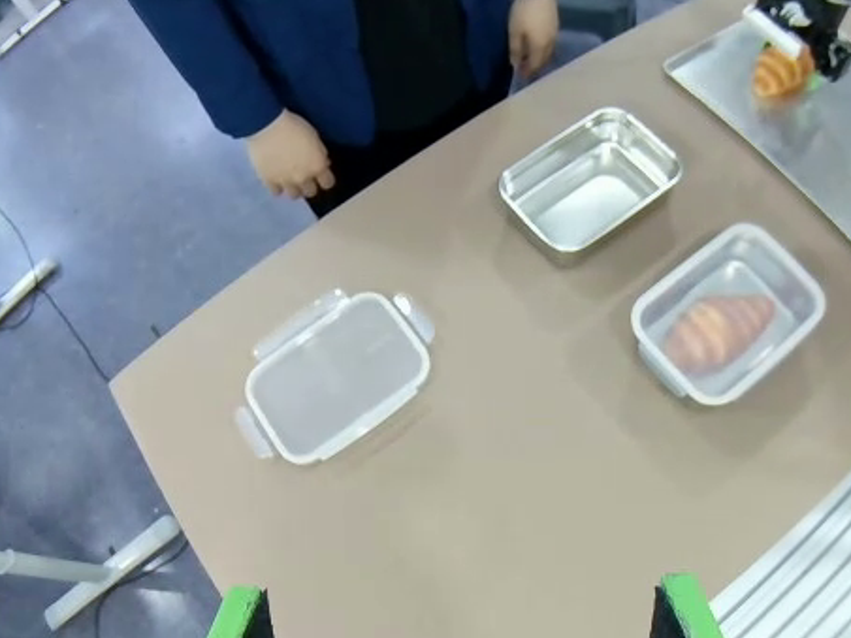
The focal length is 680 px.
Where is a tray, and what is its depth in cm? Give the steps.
Pixel: (588, 181)
Endpoints: (557, 137), (624, 221)
Span in pixels = √((624 − 557)² + (221 − 137)²) = 107 px
True span ≈ 12.2 cm
Depth = focal length × true span / span in pixels = 680 × 12.2 / 107 = 77.5 cm
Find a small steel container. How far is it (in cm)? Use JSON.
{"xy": [742, 262], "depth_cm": 69.9}
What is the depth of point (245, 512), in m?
0.688
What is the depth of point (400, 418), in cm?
70.0
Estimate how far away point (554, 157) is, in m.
0.737
